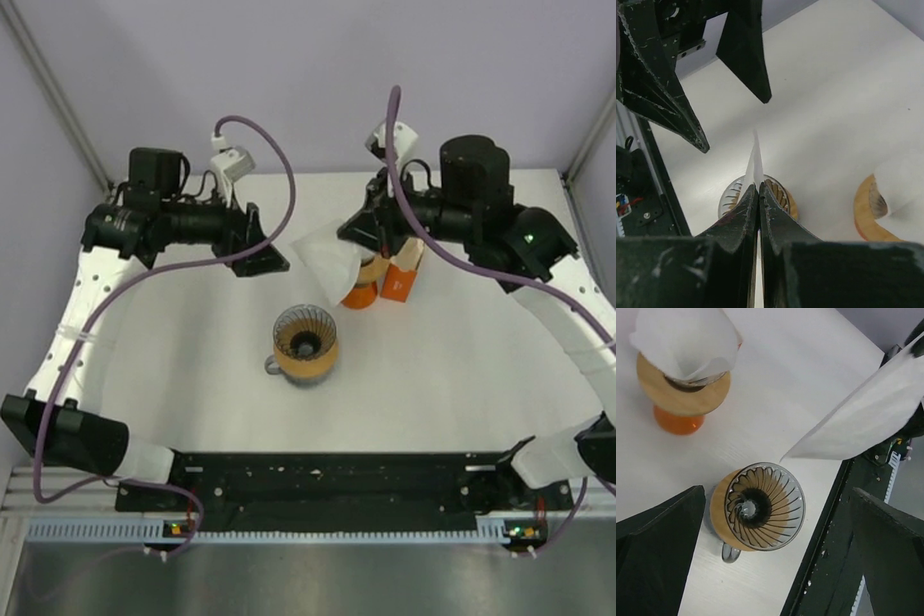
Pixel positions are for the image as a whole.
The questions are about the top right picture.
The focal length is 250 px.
[request] Tell me by how much point x=824, y=168 is farther from the camera than the dripper @ x=783, y=198.
[reply] 16.5 centimetres
[request] Tell me by how much point x=836, y=178 is farther from the camera than point x=923, y=194.
[reply] 20.4 centimetres
[request] Tell me by how much point x=766, y=121 is farther from the camera than point x=808, y=197.
[reply] 8.9 centimetres
[request] What depth would a depth sensor at the camera report for point x=656, y=204?
[reply] 57.5 centimetres
[request] Please determine how far apart the dripper @ x=783, y=198 and point x=808, y=197 are.
[reply] 16.2 centimetres
[request] What's the camera's distance to point x=872, y=47?
[reply] 63.8 centimetres
